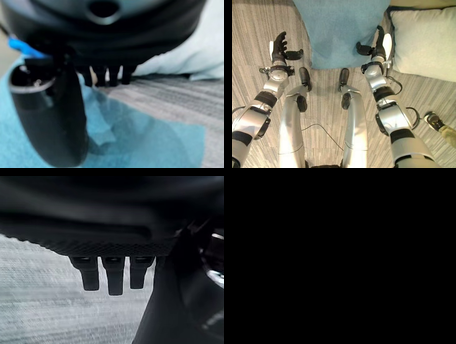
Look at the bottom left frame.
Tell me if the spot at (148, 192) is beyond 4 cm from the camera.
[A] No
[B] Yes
[B] Yes

